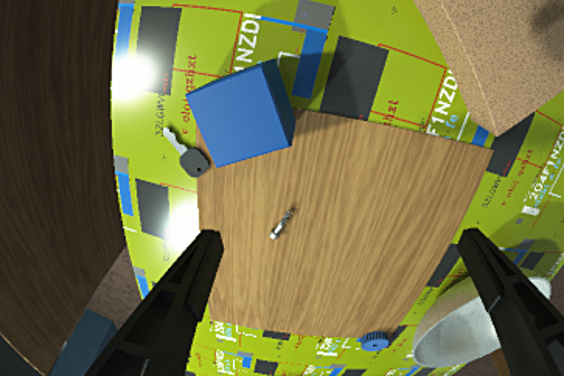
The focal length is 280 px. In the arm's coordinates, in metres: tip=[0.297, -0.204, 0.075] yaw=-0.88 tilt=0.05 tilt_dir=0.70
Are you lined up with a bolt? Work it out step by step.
Bolt: at (280, 226)
Where the gripper would land: (329, 130)
Offset right in the picture ≈ -0.040 m
Offset up in the picture ≈ -0.085 m
Picture right, in the arm's axes = (cos(yaw), sin(yaw)) = (cos(-0.88), sin(-0.88)) = (0.637, -0.771)
Picture up, in the arm's axes = (-sin(yaw), cos(yaw)) = (0.771, 0.637)
Move = offset right × picture right + offset up × picture up = -0.040 × (0.637, -0.771) + (-0.085) × (0.771, 0.637) = (-0.091, -0.023) m
New position = tip + move = (0.297, -0.204) + (-0.091, -0.023) = (0.206, -0.227) m
Length of the move = √((-0.091)² + (-0.023)²) = 0.094 m
Lined up (within 0.02 m)? 0.094 ≥ 0.02, so no
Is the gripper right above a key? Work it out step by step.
Key: at (188, 156)
Where the gripper would land: (329, 130)
Offset right in the picture ≈ -0.115 m
Offset up in the picture ≈ -0.021 m
Picture right, in the arm's axes = (cos(yaw), sin(yaw)) = (cos(-0.88), sin(-0.88)) = (0.637, -0.771)
Picture up, in the arm's axes = (-sin(yaw), cos(yaw)) = (0.771, 0.637)
Move = offset right × picture right + offset up × picture up = -0.115 × (0.637, -0.771) + (-0.021) × (0.771, 0.637) = (-0.089, 0.075) m
New position = tip + move = (0.297, -0.204) + (-0.089, 0.075) = (0.208, -0.129) m
Length of the move = √((-0.089)² + 0.075²) = 0.116 m
Lined up (within 0.02 m)? 0.116 ≥ 0.02, so no
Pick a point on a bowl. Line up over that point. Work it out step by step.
Bowl: at (462, 327)
Where the gripper would land: (329, 130)
Offset right in the picture ≈ 0.208 m
Offset up in the picture ≈ -0.281 m
Picture right, in the arm's axes = (cos(yaw), sin(yaw)) = (cos(-0.88), sin(-0.88)) = (0.637, -0.771)
Picture up, in the arm's axes = (-sin(yaw), cos(yaw)) = (0.771, 0.637)
Move = offset right × picture right + offset up × picture up = 0.208 × (0.637, -0.771) + (-0.281) × (0.771, 0.637) = (-0.084, -0.339) m
New position = tip + move = (0.297, -0.204) + (-0.084, -0.339) = (0.213, -0.543) m
Length of the move = √((-0.084)² + (-0.339)²) = 0.349 m
Already lined up (within 0.02 m)? 0.349 ≥ 0.02, so no
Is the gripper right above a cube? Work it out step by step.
Cube: at (244, 114)
Where the gripper would land: (329, 130)
Offset right in the picture ≈ -0.051 m
Offset up in the picture ≈ 0.026 m
Picture right, in the arm's axes = (cos(yaw), sin(yaw)) = (cos(-0.88), sin(-0.88)) = (0.637, -0.771)
Picture up, in the arm's axes = (-sin(yaw), cos(yaw)) = (0.771, 0.637)
Move = offset right × picture right + offset up × picture up = -0.051 × (0.637, -0.771) + 0.026 × (0.771, 0.637) = (-0.012, 0.056) m
New position = tip + move = (0.297, -0.204) + (-0.012, 0.056) = (0.285, -0.148) m
Length of the move = √((-0.012)² + 0.056²) = 0.057 m
Lined up (within 0.02 m)? 0.057 ≥ 0.02, so no
